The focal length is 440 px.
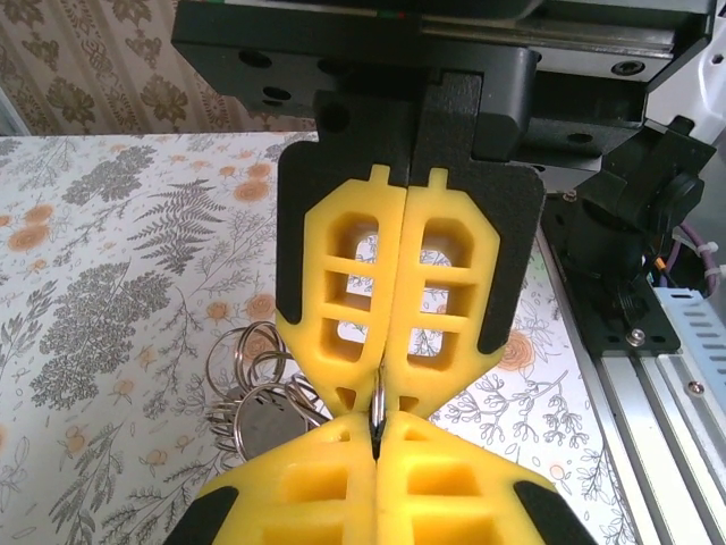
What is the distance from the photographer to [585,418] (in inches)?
12.26

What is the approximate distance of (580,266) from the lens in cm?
38.8

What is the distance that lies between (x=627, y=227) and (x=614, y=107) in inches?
11.20

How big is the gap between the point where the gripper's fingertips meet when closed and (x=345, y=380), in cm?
1.4

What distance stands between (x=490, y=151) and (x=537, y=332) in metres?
0.31

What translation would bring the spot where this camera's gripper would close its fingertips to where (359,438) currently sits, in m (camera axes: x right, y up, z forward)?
(-0.003, 0.005, -0.015)

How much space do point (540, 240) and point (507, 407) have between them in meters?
0.19

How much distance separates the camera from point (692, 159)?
28.1 centimetres

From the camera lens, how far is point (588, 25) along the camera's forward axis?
0.271 ft

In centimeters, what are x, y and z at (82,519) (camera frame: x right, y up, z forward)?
(-18.0, -15.6, 27.7)

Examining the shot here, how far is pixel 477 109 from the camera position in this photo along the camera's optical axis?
0.08 meters

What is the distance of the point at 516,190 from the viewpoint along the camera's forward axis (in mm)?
87

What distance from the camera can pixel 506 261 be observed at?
91mm

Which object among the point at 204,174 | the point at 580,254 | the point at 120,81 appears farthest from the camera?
the point at 120,81

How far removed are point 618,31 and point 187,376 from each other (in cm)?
34.7

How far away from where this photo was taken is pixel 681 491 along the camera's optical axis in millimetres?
278

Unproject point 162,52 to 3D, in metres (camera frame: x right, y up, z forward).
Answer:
(-0.273, 0.294, 0.585)

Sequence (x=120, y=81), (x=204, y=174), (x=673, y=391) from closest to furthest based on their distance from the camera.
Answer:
(x=673, y=391), (x=204, y=174), (x=120, y=81)

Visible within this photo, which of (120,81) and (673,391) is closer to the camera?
(673,391)

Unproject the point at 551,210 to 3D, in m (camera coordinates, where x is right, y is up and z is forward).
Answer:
(0.192, 0.065, 0.457)

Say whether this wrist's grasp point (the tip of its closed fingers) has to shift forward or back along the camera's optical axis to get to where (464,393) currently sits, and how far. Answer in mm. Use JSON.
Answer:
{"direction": "forward", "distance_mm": 235}

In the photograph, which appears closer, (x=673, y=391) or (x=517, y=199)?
(x=517, y=199)

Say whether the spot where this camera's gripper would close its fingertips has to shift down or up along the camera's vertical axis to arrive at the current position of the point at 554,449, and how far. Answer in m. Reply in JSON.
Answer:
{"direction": "down", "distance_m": 0.085}

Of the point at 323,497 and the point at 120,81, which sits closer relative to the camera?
the point at 323,497

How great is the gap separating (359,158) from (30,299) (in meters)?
0.45

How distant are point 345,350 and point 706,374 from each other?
1.155 feet

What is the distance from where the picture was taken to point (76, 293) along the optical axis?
410 millimetres
